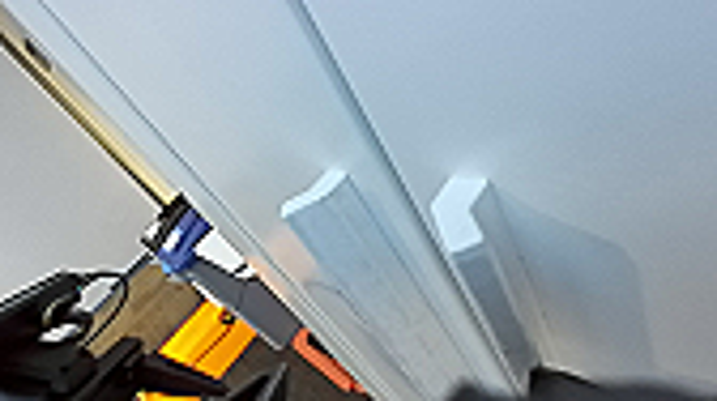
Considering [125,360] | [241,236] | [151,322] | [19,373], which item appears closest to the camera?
[19,373]

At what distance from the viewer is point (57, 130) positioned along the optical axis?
1.708 metres

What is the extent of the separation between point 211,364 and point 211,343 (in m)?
0.149

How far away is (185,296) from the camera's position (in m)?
2.389

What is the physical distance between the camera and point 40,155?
1.673m

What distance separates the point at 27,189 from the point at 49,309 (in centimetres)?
184.4

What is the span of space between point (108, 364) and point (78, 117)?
192.4 cm

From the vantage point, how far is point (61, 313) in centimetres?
27.0

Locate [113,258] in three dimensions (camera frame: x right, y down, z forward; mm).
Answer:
(-1191, 274, 1883)

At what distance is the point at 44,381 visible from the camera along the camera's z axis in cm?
24.1

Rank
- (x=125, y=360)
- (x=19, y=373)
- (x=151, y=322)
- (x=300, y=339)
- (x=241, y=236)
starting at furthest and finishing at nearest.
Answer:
1. (x=151, y=322)
2. (x=300, y=339)
3. (x=241, y=236)
4. (x=125, y=360)
5. (x=19, y=373)

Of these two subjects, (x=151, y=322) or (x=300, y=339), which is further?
(x=151, y=322)

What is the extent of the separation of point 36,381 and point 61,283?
0.067m

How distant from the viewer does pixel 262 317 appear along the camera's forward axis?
1.549 m

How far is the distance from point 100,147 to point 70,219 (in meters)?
0.373

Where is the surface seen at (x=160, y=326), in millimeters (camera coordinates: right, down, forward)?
(-1150, 749, 2275)

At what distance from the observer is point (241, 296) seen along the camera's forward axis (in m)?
1.478

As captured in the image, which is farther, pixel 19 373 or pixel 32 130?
pixel 32 130

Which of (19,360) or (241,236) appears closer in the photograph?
(19,360)

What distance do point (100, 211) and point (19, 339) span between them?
1872 millimetres

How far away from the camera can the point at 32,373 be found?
23.9 cm

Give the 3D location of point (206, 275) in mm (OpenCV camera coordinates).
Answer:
(-523, 264, 1382)

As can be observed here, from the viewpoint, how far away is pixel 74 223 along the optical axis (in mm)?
1769
